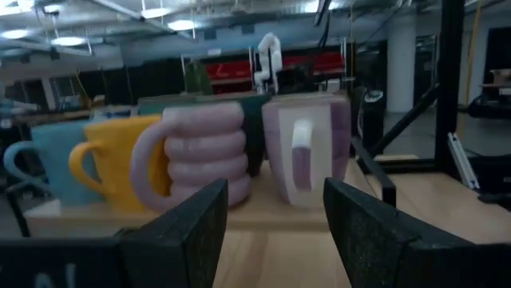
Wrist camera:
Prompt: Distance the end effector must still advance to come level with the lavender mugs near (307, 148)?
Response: Still 9.2 centimetres.

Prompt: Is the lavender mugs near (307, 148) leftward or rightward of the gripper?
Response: Going by the photo, right.

